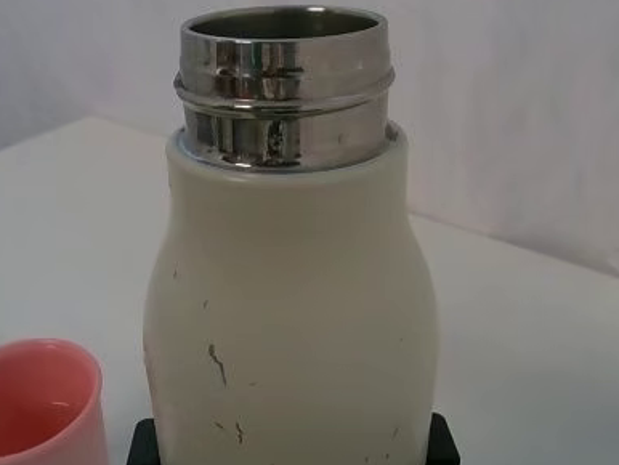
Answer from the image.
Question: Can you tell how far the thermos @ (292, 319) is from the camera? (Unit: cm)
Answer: about 11 centimeters

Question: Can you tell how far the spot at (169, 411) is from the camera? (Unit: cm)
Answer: about 13 centimeters

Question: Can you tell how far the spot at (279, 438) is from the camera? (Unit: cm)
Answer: about 12 centimeters

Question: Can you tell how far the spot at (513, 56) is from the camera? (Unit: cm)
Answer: about 42 centimeters

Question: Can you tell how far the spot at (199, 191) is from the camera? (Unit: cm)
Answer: about 11 centimeters

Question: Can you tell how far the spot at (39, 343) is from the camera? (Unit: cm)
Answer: about 28 centimeters

